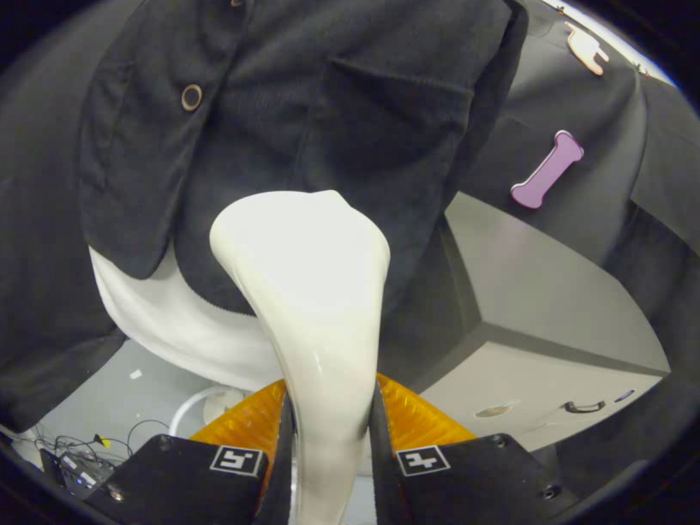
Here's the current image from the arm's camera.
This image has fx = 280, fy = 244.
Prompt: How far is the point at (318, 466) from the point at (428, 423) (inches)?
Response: Somewhere around 2.3 in.

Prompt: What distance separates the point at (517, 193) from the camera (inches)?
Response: It's roughly 25.8 in from the lens.

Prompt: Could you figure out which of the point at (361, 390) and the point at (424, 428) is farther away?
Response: I think the point at (361, 390).

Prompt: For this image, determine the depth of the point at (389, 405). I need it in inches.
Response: Maybe 4.2 in.

